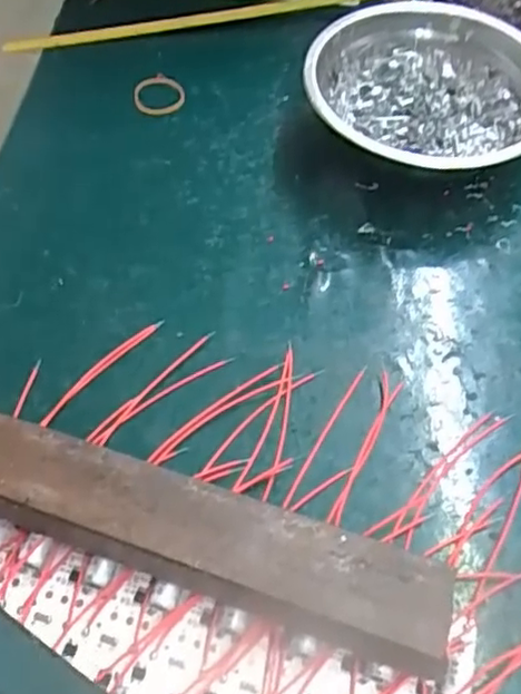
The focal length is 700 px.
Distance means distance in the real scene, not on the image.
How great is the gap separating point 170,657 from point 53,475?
0.250ft

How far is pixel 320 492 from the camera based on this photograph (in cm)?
27.4

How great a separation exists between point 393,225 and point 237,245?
0.078 m

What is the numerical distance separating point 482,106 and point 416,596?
263 millimetres

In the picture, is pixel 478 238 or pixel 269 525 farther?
pixel 478 238

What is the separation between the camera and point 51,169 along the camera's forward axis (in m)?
0.370

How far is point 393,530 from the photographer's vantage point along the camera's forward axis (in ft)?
0.864

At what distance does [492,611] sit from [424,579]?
1.31 inches

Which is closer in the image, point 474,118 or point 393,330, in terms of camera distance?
point 393,330

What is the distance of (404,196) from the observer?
353 mm

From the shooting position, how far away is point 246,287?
32.7 centimetres

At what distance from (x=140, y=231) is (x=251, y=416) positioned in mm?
120

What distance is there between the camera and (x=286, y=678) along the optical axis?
0.238 meters

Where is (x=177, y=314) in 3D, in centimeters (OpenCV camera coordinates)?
(-3.8, -1.5, 31.8)

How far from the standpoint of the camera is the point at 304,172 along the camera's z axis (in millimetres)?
364

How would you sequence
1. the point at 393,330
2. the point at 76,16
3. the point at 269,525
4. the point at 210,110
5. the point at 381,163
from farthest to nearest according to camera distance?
the point at 76,16 > the point at 210,110 > the point at 381,163 > the point at 393,330 > the point at 269,525

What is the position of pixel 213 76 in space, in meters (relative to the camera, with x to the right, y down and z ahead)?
(-0.028, -0.160, 0.408)

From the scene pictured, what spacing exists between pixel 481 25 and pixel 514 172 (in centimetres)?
8.1

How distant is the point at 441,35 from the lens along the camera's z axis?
1.238 feet

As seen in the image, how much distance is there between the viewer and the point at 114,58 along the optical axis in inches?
16.66

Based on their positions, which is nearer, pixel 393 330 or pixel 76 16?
pixel 393 330

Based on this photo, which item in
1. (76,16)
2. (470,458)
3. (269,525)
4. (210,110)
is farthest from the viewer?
(76,16)

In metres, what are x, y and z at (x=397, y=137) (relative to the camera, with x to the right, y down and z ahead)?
(0.072, -0.110, 0.363)
